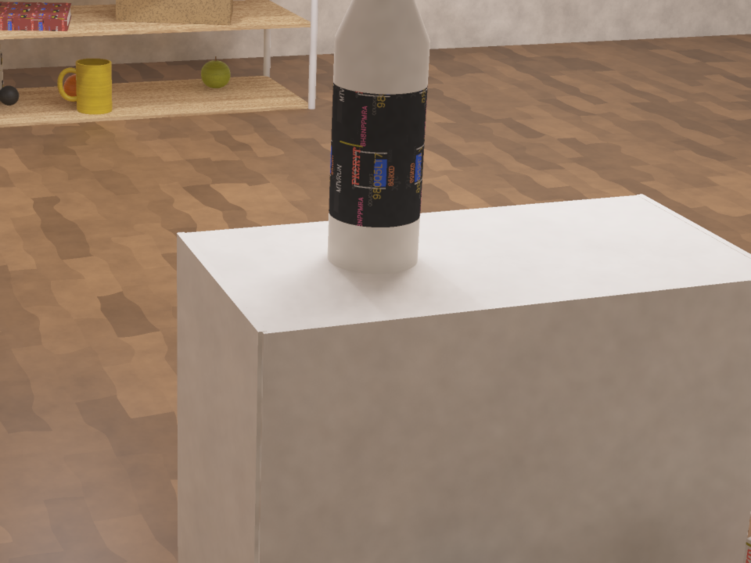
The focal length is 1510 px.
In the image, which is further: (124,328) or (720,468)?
(124,328)

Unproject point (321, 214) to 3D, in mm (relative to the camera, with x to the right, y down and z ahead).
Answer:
(-89, -110, 2469)

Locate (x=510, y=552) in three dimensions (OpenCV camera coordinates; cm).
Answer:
(11.3, 22.6, 125.8)

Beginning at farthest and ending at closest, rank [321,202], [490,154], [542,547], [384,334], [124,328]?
[490,154] > [321,202] > [124,328] > [542,547] > [384,334]

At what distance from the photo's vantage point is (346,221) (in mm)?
1221

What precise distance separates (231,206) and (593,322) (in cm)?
135.7

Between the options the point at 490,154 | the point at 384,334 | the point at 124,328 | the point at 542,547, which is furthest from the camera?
the point at 490,154

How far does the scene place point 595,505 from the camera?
127.6cm

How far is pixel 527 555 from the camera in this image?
49.86 inches

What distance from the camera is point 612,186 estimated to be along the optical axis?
2.694 meters

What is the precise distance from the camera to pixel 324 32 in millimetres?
3622

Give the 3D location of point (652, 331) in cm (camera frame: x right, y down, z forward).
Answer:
(22.6, 4.1, 123.4)

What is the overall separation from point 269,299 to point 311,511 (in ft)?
0.551

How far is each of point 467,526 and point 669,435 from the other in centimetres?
19.3

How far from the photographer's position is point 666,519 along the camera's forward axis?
1311 mm

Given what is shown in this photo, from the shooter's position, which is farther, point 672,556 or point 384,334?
point 672,556

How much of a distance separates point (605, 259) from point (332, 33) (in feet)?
7.979

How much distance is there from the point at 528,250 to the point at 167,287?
93.2cm

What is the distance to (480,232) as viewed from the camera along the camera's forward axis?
4.399 feet

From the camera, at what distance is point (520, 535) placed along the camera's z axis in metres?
1.256

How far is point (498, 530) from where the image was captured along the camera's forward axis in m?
1.246

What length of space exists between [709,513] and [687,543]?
1.29 inches
